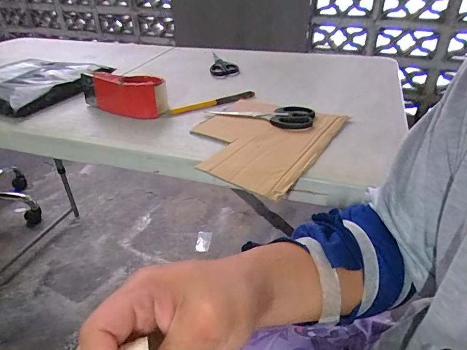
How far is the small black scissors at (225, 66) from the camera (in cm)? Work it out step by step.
Edges: (213, 57), (239, 71)
Physical size across the line of sight ≈ 7.4 cm
Size in the image = √((239 − 213)² + (71 − 57)²) = 30 px
Focal length ≈ 340 px
Distance = focal length × physical size ÷ size in the image = 340 × 7.4 ÷ 30 = 83.9 cm
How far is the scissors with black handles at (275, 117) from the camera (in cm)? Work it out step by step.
Edges: (207, 112), (315, 112)
Physical size across the line of sight ≈ 17.7 cm
Size in the image = 315 − 207 = 108 px
Distance = focal length × physical size ÷ size in the image = 340 × 17.7 ÷ 108 = 55.7 cm
